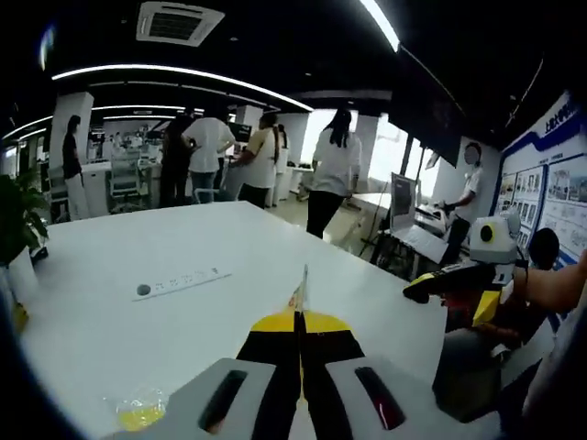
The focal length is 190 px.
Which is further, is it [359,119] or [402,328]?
[359,119]

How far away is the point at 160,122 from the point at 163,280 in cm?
644.6

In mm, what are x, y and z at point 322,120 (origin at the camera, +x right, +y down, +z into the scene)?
(734, -2882, 5092)

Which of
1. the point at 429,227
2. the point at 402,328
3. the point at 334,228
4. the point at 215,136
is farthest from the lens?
the point at 334,228

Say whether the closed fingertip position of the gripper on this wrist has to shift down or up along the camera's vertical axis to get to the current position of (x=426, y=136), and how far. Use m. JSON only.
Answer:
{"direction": "up", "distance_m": 0.397}

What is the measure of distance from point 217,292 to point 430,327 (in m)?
0.577

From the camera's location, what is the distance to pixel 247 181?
1.980 metres

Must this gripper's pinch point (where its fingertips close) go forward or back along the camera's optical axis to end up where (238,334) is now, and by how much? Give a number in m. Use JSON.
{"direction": "forward", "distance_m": 0.200}

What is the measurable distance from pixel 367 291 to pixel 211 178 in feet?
7.576

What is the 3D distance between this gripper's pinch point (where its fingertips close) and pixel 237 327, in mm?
300

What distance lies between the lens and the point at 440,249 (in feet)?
2.256

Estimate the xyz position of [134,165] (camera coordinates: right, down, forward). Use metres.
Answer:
(-2.420, -0.809, 2.045)

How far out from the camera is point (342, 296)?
497mm

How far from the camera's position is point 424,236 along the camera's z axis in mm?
793

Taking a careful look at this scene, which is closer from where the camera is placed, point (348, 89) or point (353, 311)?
point (353, 311)

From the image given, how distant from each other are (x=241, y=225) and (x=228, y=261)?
0.301m

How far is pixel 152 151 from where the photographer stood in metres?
4.027

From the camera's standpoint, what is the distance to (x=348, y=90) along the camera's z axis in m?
3.566

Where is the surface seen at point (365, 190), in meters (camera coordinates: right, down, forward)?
(1.664, -0.721, 4.494)

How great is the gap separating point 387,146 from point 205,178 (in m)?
4.097

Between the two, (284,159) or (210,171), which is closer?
(210,171)

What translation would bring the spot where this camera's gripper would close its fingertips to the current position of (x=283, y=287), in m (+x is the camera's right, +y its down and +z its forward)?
(-0.033, 0.131, 0.375)

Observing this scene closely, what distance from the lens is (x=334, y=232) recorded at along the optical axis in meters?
3.227

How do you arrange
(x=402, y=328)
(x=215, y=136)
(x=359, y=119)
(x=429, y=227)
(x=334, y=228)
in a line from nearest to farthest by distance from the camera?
(x=402, y=328)
(x=429, y=227)
(x=215, y=136)
(x=334, y=228)
(x=359, y=119)

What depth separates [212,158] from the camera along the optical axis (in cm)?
215.3

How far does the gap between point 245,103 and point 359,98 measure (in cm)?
392.6

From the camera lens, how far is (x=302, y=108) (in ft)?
17.576
